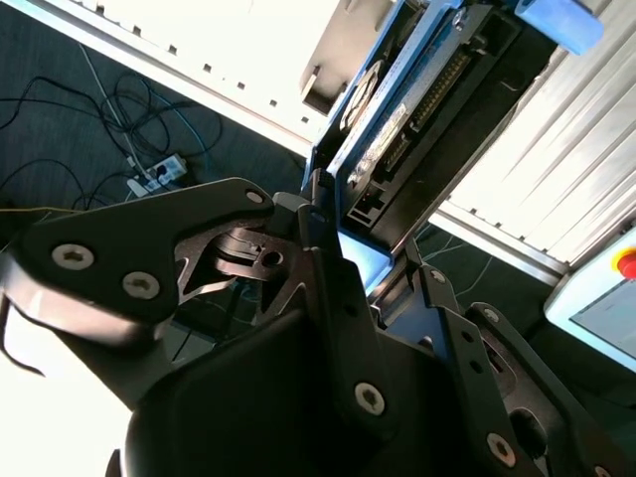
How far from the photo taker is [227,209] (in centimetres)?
10.1

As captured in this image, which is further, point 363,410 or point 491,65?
point 491,65

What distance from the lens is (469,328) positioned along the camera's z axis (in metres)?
0.105

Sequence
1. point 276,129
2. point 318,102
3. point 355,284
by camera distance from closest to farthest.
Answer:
point 355,284 < point 318,102 < point 276,129

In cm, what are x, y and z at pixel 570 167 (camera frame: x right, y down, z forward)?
(29.8, -8.0, 45.7)

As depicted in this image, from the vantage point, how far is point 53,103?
1.243m

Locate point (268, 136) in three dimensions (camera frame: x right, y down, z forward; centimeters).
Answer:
(-5.6, -11.5, 45.6)

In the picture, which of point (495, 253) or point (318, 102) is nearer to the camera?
point (318, 102)

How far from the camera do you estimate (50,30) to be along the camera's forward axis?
1.132 metres

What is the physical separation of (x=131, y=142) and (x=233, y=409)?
1428mm

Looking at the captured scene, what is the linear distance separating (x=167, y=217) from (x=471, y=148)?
9.1 centimetres

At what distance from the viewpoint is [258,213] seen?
10.8 centimetres

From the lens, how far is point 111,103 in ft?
4.072

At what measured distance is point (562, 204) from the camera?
48.3cm

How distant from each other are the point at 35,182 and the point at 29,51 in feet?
1.481

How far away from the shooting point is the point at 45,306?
0.207 ft

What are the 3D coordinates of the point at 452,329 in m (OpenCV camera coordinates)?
(0.035, 0.024, 0.101)

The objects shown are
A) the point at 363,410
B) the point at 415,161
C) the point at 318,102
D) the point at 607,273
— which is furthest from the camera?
the point at 607,273

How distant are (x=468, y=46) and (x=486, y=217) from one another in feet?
1.401

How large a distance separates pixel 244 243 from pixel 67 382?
0.187 ft

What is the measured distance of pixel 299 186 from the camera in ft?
4.507

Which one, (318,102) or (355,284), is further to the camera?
(318,102)

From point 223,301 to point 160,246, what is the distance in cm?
163.2
